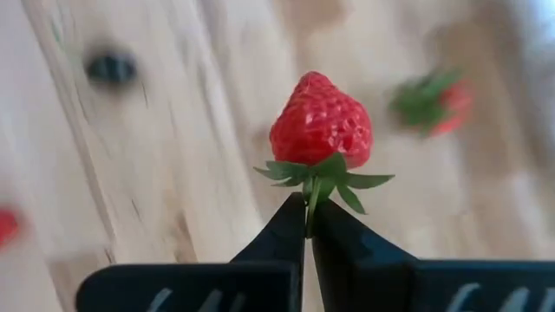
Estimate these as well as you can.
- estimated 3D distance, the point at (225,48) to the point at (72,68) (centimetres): 9.4
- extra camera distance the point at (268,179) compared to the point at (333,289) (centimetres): 10.7
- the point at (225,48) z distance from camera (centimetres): 17.4
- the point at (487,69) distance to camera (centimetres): 18.2
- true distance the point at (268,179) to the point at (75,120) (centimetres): 12.5
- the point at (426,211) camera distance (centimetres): 18.4
